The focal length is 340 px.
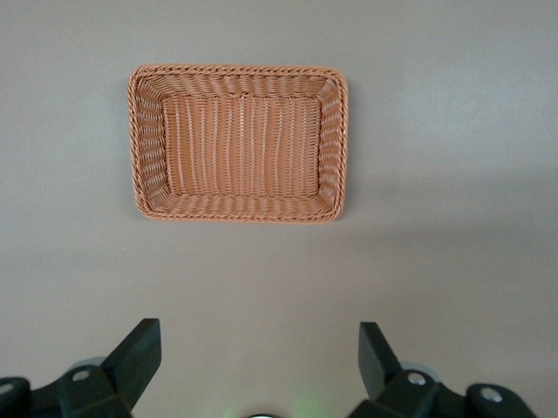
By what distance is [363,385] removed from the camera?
2.251 feet

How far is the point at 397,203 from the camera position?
2.031ft

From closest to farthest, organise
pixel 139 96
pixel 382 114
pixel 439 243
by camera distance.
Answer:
pixel 139 96 → pixel 382 114 → pixel 439 243

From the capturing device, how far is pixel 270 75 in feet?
1.718

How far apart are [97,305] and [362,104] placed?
0.628 m

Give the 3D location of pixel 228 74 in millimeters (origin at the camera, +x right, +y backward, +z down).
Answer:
(-83, -525, -216)

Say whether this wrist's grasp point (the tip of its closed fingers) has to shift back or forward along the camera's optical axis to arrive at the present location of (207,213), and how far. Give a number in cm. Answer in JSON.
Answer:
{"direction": "forward", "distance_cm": 40.0}

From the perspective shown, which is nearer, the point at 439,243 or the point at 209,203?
the point at 209,203

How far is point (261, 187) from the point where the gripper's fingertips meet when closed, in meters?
0.459

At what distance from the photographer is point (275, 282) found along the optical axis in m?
0.647

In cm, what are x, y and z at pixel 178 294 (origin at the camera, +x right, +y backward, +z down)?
(-20.0, -65.3, 15.9)

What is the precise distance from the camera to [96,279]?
25.48 inches

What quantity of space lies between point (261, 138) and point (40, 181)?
41.3cm

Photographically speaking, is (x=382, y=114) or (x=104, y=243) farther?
(x=104, y=243)

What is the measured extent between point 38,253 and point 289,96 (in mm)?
554

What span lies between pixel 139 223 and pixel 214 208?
0.526 ft

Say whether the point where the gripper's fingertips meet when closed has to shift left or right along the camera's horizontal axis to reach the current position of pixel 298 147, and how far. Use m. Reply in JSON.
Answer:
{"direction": "right", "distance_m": 0.040}

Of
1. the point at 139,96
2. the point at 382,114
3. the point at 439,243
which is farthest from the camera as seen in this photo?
the point at 439,243

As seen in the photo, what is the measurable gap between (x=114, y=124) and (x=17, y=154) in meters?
0.187

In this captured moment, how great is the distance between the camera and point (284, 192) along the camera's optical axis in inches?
24.09

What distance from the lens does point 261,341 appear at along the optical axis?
67.0cm

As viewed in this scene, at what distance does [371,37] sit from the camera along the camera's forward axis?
22.35 inches

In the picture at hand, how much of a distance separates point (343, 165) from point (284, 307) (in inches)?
11.77

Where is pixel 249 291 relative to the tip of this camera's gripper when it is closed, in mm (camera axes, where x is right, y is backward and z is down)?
(-51, -487, 89)

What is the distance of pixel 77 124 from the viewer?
594mm

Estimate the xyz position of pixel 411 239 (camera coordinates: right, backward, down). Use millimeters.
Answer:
(242, -631, 49)

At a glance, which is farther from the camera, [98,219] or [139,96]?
[98,219]
